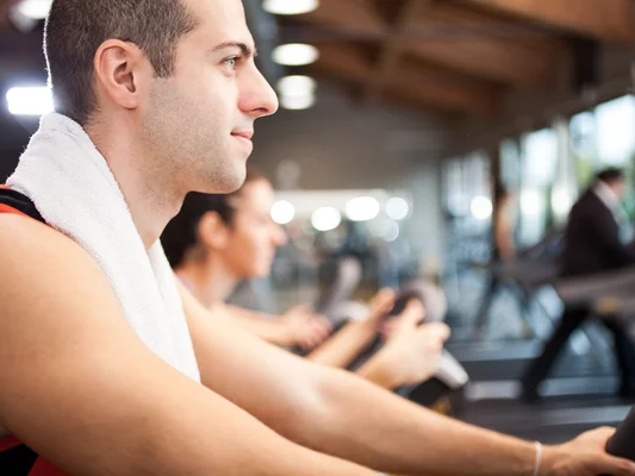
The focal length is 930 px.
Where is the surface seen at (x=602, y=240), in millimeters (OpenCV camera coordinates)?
(1883, 20, 6117)

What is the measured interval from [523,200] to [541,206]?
55 centimetres

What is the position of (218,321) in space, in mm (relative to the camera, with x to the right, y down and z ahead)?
(-146, 124, 1378)

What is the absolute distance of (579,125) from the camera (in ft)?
29.4

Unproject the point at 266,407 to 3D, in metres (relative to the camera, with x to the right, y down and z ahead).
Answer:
(-0.07, 0.24, 1.33)

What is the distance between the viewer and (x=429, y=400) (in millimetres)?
2231

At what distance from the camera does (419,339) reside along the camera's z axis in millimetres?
2089

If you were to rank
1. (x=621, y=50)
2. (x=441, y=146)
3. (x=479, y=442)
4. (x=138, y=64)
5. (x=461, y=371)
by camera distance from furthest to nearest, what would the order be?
(x=441, y=146) → (x=621, y=50) → (x=461, y=371) → (x=479, y=442) → (x=138, y=64)

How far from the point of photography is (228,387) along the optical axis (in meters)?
1.31

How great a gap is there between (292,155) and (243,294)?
9.33 m

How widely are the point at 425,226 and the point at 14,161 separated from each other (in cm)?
1591

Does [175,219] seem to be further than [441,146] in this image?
No

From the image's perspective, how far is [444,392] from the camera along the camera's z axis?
224 centimetres

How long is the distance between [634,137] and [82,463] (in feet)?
23.7

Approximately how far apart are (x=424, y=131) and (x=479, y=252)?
5.83 meters

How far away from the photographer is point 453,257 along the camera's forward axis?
13.0 meters

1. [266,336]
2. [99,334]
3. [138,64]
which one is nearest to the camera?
[99,334]

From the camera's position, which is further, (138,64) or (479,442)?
(479,442)

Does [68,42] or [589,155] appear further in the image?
[589,155]

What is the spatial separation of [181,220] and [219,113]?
1.65 metres

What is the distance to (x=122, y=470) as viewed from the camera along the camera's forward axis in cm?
79

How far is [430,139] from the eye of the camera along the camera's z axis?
17143 millimetres

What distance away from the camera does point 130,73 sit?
1.00 metres
